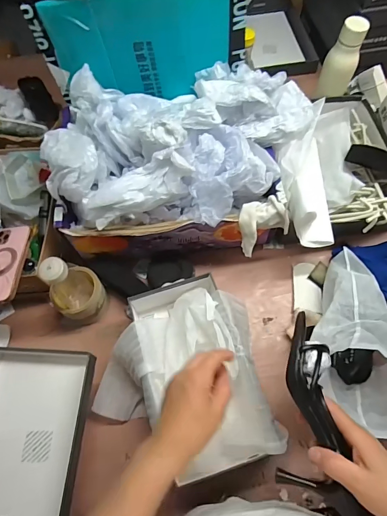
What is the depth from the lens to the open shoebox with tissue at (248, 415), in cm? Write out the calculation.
Edges: (171, 285), (231, 468)
Real size parallel to the image plane ≈ 32.3 cm
Apparent size = √((231 - 171)² + (468 - 285)²) = 193 px
Focal length ≈ 350 px
Distance = focal length × real size / apparent size = 350 × 32.3 / 193 = 58.6 cm
